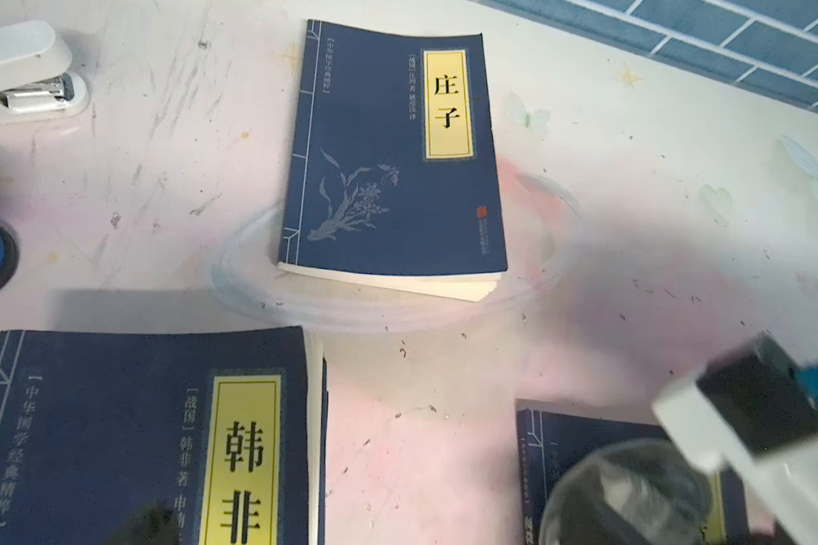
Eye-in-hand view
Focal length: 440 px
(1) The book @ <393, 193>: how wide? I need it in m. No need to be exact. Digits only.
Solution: 0.13
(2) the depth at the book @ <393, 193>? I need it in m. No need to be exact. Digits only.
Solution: 0.27
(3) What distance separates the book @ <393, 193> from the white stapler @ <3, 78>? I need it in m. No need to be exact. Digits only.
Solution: 0.21
